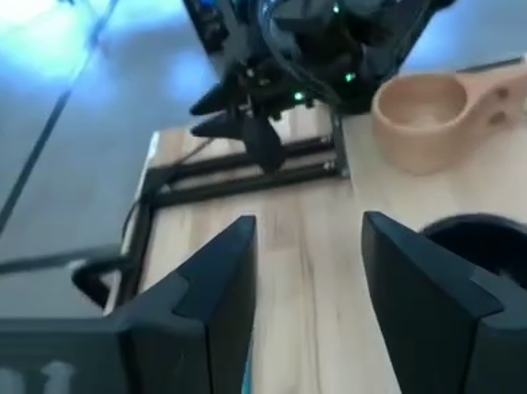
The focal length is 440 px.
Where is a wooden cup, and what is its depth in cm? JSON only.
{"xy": [440, 111], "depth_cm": 45.4}
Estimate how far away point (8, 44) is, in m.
3.573
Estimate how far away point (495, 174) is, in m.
0.411
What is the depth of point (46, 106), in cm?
271.4
